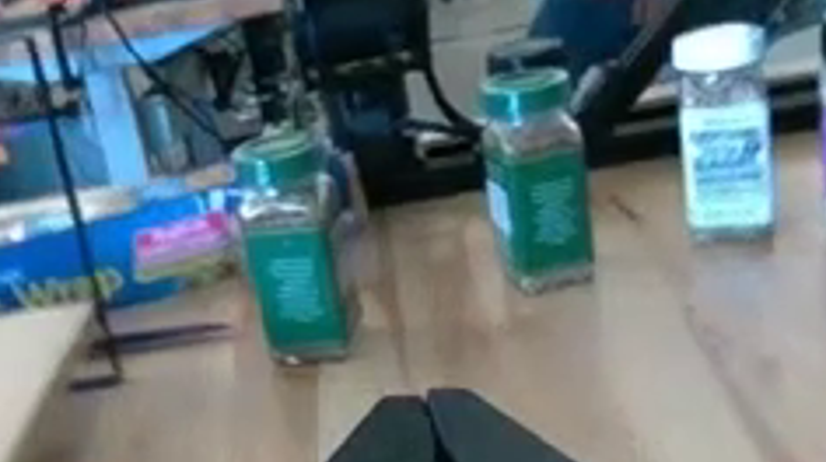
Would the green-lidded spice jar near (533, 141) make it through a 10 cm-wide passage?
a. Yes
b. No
a
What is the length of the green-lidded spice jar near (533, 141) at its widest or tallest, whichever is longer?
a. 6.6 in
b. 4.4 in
b
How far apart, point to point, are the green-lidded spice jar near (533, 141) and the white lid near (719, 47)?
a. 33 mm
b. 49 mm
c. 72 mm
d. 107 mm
d
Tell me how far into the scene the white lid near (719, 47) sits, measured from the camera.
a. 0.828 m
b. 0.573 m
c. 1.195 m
b
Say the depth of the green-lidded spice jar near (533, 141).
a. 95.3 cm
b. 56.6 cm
b
